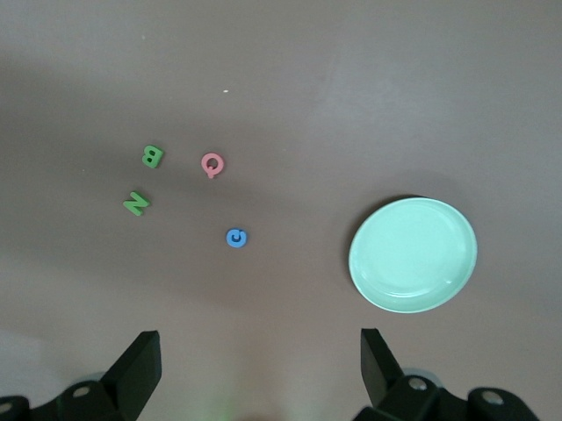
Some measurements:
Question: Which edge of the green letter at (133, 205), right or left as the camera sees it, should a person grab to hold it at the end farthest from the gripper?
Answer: left

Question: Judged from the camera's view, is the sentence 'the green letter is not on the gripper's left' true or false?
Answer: false

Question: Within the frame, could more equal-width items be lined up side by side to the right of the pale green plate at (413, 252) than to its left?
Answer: no

